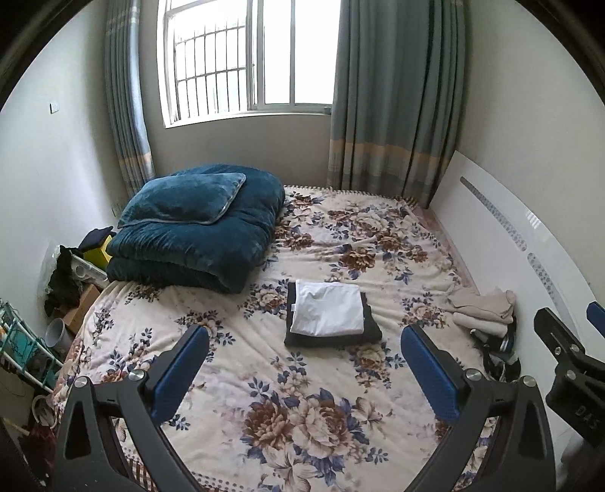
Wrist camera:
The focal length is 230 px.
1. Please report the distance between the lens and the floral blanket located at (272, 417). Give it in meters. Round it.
around 0.53 meters
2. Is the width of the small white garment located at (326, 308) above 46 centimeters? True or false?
false
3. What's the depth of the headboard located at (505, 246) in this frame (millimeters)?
around 769 millimeters
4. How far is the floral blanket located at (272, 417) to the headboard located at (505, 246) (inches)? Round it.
around 45 inches
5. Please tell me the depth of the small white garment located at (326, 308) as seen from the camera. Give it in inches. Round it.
around 30 inches
